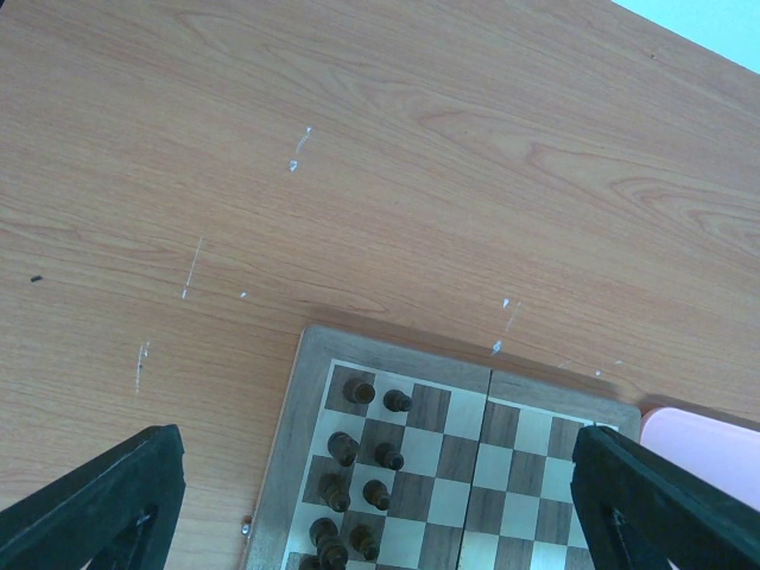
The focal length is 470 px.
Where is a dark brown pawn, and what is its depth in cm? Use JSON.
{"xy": [388, 457], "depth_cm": 30.8}
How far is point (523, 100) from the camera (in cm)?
42.5
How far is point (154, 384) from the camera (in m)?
0.312
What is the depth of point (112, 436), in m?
0.301
